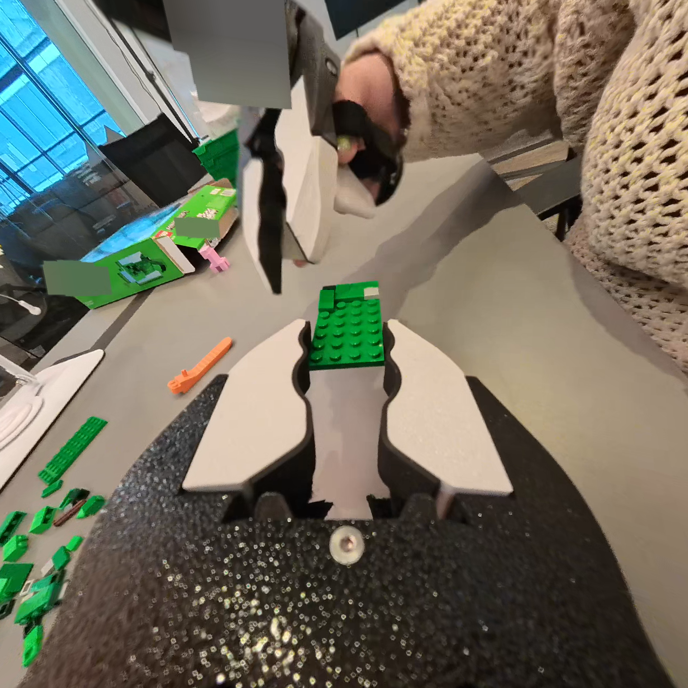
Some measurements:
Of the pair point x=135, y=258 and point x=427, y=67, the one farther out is point x=135, y=258.
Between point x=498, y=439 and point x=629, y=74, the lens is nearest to point x=498, y=439.
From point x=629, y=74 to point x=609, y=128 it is 0.8 inches.
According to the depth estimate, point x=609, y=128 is 5.6 inches from the camera.
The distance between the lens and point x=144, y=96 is 130.6 inches.
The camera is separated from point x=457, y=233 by 11.0 inches.
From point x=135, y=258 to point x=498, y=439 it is 23.2 inches.
